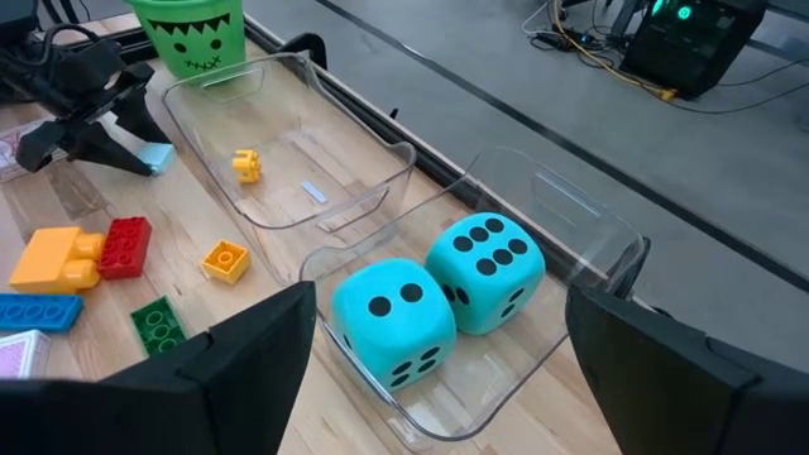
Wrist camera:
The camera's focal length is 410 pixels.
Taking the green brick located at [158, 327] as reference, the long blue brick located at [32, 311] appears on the left side in the photo.
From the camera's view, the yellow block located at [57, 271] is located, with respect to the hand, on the left.
